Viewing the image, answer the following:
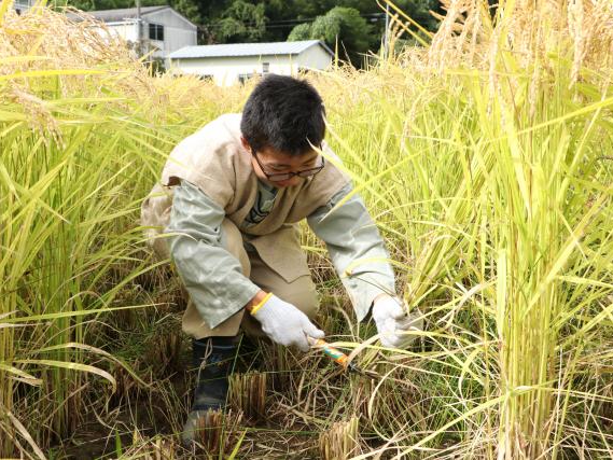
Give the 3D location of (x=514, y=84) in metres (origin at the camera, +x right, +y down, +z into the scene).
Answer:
(0.38, -0.26, 1.21)

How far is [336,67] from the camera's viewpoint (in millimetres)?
3988

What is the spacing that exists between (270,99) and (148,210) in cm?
74

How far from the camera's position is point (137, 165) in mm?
2779

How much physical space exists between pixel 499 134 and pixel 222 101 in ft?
12.5

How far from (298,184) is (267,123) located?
13.8 inches

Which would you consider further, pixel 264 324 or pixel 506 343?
pixel 264 324

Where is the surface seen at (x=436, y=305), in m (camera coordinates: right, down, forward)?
(0.40, 0.23, 2.06)

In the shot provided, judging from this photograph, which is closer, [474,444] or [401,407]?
[474,444]

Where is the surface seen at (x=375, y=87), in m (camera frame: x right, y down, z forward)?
(0.29, -0.59, 2.79)

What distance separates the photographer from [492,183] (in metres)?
1.26

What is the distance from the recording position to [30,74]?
1076mm

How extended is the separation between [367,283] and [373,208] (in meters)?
0.67

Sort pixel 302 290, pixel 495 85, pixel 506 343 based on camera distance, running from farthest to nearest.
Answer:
1. pixel 302 290
2. pixel 506 343
3. pixel 495 85

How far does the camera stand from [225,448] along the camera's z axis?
171 centimetres

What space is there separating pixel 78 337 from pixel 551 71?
131 centimetres

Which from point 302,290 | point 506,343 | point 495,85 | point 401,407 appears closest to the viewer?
point 495,85

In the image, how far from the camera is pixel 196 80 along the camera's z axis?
5760 millimetres

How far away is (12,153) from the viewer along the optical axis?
1.52 meters

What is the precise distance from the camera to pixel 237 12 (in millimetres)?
48168

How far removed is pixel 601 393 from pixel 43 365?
1.37 metres

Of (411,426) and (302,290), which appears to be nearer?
(411,426)

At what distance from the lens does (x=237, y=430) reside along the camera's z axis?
179 cm
